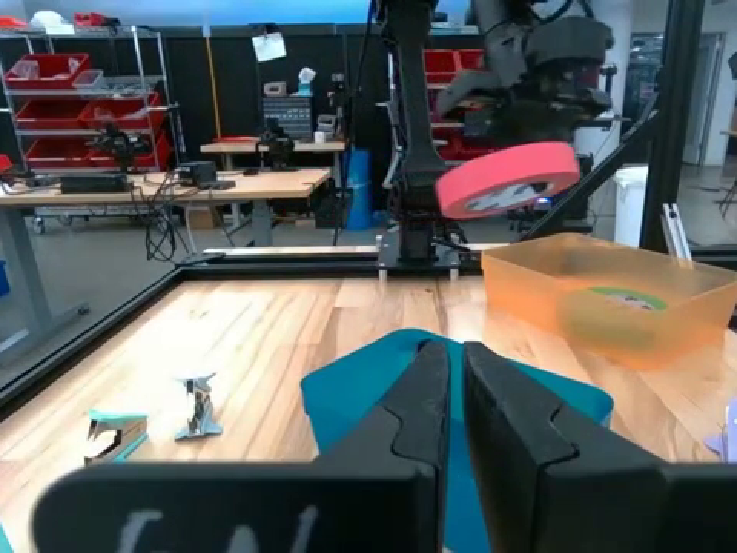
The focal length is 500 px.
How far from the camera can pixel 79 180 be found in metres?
2.16

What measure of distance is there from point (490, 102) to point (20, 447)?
18.82 inches

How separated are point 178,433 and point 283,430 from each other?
3.27 inches

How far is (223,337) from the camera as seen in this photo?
0.59m

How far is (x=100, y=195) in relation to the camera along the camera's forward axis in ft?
6.79

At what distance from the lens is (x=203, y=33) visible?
4321mm

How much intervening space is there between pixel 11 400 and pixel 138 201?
172.9 cm

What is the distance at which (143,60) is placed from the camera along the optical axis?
4.37 metres

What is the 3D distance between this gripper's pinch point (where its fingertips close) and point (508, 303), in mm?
524

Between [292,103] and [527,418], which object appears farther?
[292,103]

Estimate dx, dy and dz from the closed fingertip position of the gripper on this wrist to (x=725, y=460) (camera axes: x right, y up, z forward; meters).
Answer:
(0.228, -0.107, 0.212)

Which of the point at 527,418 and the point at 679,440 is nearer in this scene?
the point at 527,418

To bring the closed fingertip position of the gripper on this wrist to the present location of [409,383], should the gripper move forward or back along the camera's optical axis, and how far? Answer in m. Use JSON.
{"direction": "back", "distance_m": 0.025}

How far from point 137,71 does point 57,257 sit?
1696 millimetres

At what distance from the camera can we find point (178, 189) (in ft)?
6.91

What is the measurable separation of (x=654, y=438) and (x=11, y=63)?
5.52 meters

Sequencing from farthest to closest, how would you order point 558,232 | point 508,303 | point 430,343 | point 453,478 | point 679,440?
point 558,232, point 508,303, point 679,440, point 453,478, point 430,343

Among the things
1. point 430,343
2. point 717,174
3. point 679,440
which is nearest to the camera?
point 430,343

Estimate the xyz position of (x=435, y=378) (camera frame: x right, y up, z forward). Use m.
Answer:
(0.011, -0.017, 0.084)

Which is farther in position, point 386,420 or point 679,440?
point 679,440

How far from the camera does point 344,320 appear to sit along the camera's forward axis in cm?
61.8

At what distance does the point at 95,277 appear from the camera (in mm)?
3498

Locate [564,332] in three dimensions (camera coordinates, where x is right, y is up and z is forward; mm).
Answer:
(218, -62, 534)

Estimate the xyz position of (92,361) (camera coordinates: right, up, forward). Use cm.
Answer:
(-28.8, -9.0, 54.7)

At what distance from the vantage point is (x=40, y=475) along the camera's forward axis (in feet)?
1.24

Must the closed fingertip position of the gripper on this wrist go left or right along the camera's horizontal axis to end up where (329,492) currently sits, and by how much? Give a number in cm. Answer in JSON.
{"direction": "left", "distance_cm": 2.3}

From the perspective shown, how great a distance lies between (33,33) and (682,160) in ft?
16.97
